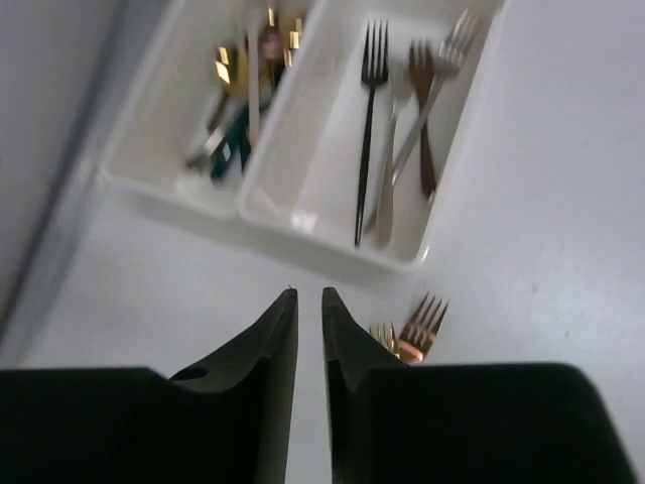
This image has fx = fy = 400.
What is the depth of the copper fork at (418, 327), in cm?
32.3
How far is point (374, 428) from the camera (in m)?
0.034
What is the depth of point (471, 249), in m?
0.342
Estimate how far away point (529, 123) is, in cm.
35.4
